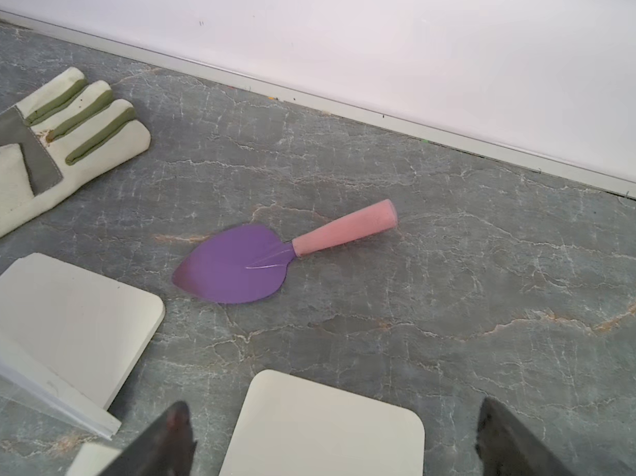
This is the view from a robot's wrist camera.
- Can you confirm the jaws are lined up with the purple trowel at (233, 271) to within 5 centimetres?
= nope
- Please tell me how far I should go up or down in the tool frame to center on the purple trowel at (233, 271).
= 8.8 centimetres down
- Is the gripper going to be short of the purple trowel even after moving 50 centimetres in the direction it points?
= nope
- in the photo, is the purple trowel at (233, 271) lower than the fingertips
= nope
